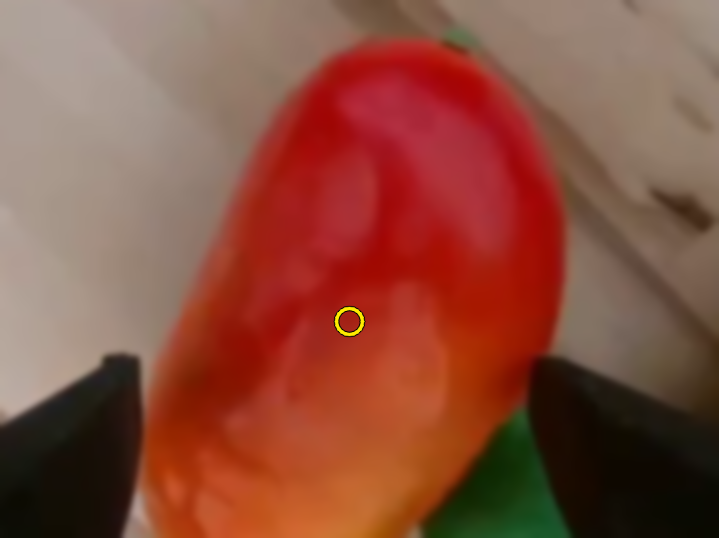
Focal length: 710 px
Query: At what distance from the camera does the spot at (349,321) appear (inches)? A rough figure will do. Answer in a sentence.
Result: The spot at (349,321) sits 4 in from the camera.
